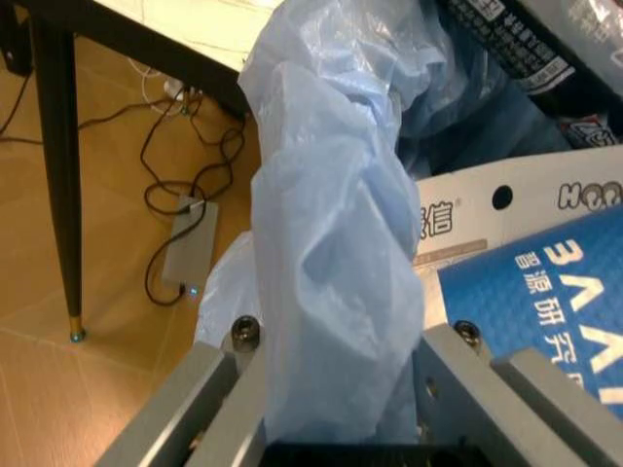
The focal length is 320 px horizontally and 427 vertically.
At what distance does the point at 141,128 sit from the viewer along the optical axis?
121.4cm

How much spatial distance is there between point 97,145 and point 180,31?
3.378ft

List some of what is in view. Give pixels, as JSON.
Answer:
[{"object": "light-blue bag", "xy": [331, 214]}]

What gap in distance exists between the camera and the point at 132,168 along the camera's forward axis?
112.7 centimetres

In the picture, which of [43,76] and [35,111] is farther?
[35,111]

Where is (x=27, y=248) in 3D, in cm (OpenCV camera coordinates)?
(-80.7, 2.9, 90.3)

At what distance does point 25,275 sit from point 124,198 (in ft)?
1.01

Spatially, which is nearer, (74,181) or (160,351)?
(74,181)

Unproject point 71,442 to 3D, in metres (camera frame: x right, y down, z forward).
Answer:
(-0.568, 0.371, 0.753)

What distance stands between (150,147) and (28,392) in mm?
686

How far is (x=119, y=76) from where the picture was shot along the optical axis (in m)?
1.29

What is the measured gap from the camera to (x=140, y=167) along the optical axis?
1.14m

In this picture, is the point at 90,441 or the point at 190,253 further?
the point at 190,253

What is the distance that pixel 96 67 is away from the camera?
4.176 feet

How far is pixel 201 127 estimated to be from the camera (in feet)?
4.32

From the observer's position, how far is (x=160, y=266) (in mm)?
1007

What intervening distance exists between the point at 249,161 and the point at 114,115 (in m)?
0.52

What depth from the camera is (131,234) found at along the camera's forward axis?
3.349ft
